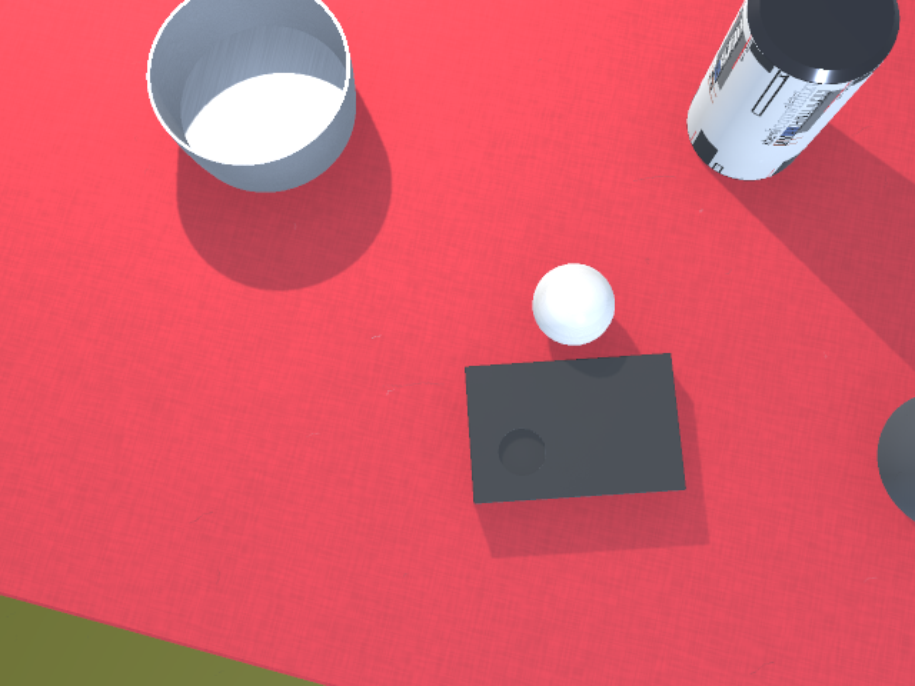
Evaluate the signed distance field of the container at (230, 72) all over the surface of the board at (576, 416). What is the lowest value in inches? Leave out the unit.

5.4

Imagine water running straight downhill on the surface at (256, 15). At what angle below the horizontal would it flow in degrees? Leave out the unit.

85

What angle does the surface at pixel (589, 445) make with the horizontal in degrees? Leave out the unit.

0

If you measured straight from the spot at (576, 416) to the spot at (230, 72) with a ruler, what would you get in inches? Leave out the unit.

10.9

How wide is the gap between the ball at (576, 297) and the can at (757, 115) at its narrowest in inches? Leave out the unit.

3.7

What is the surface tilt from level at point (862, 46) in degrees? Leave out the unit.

0

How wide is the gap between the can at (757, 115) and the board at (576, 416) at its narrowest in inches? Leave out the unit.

4.3

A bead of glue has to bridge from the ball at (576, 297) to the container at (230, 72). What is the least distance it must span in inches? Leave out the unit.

5.3

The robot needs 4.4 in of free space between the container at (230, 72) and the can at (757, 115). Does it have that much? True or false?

True.

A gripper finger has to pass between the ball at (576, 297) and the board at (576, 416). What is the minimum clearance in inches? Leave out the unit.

0.3

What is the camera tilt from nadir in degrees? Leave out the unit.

11

